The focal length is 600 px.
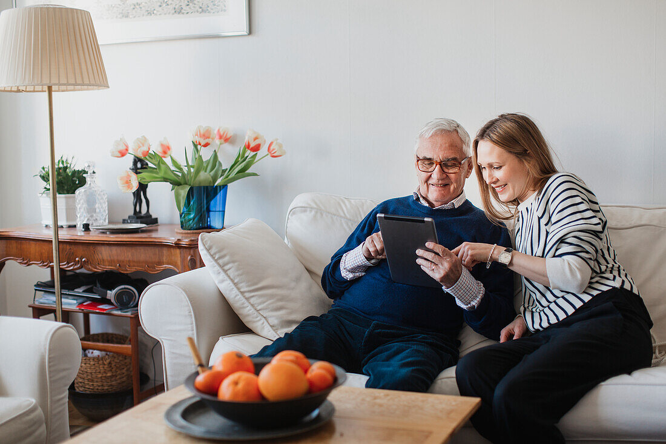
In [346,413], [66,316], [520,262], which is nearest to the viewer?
[346,413]

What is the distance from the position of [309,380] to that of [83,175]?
2079mm

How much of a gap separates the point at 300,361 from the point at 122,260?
1556 millimetres

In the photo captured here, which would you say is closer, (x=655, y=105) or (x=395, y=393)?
(x=395, y=393)

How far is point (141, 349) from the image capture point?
2916mm

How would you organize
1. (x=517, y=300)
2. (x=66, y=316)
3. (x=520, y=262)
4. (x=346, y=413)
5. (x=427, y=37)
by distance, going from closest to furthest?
(x=346, y=413), (x=520, y=262), (x=517, y=300), (x=427, y=37), (x=66, y=316)

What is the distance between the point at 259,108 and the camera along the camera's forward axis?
2674mm

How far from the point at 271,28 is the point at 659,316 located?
1864 mm

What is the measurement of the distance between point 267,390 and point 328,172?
5.57 feet

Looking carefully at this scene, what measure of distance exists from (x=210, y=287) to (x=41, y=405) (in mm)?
564

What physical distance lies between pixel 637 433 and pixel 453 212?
81 centimetres

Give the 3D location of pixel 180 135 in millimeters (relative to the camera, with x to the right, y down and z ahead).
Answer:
(-704, -398, 2795)

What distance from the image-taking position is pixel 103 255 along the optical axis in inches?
95.7

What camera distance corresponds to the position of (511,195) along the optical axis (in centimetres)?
184

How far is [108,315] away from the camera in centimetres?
264

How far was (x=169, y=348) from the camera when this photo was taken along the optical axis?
71.5 inches

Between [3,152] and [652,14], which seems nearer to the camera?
[652,14]

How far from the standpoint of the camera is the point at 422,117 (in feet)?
7.99

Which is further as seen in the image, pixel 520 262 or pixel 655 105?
pixel 655 105

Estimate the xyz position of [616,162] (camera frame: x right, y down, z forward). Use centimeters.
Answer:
(104, -22, 222)

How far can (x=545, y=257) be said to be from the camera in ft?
5.53

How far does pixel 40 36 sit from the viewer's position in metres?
2.14

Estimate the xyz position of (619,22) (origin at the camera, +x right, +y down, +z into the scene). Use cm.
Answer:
(103, -72, 217)
